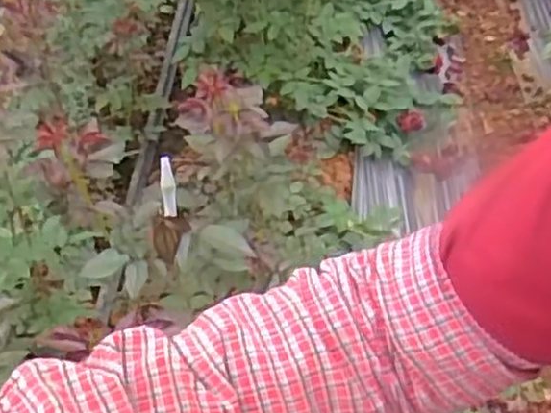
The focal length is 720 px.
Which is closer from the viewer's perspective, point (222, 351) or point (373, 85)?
point (222, 351)

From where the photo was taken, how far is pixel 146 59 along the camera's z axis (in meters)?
1.457

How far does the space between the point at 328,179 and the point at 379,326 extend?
111.6 centimetres

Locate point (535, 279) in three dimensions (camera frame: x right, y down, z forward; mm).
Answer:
(121, 34, 332)

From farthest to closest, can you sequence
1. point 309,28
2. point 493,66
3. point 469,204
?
point 493,66, point 309,28, point 469,204

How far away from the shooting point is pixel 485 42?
2292mm

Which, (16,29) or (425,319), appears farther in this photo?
(16,29)

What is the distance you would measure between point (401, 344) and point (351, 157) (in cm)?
116.9

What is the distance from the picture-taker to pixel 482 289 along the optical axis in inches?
13.98

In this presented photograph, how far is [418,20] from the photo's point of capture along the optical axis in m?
1.879

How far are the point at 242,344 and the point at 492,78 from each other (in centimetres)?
199.5

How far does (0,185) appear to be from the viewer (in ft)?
2.805

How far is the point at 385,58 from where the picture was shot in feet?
5.950

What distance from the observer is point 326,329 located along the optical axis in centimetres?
39.4

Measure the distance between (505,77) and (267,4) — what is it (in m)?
1.106

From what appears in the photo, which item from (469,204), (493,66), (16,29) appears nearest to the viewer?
(469,204)

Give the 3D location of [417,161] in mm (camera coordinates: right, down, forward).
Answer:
(326, -102, 1637)

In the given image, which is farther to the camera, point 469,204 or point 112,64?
point 112,64

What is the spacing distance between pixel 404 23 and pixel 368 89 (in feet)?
1.240

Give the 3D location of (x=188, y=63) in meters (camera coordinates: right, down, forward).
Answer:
(-0.169, -0.278, 1.396)

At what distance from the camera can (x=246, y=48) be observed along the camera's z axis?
4.596ft

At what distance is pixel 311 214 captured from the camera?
4.285 ft

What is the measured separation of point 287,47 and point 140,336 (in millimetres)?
1109
